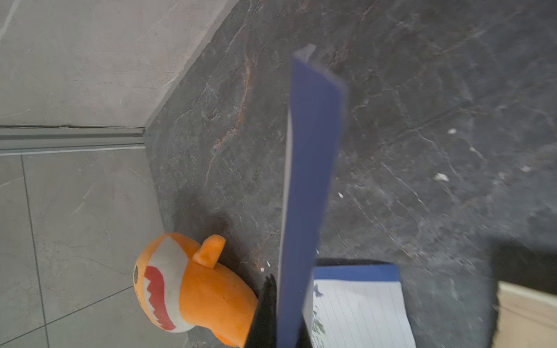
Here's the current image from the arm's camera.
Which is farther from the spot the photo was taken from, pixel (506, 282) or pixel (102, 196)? pixel (102, 196)
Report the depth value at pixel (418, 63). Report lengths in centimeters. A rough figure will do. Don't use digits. fourteen centimetres
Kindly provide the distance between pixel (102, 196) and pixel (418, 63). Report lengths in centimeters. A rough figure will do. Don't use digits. fifty-five centimetres
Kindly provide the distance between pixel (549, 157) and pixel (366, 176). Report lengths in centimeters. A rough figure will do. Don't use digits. nine centimetres
